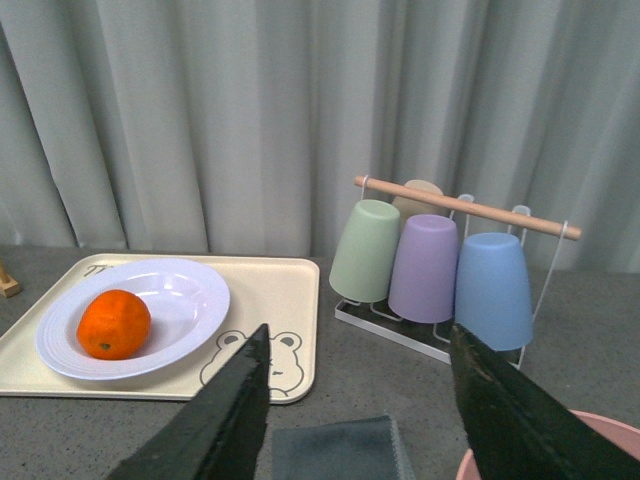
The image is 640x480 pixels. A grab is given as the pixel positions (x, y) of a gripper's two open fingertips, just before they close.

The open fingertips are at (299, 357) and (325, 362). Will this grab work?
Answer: Yes

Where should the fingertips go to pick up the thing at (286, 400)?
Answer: [[296, 353], [329, 360]]

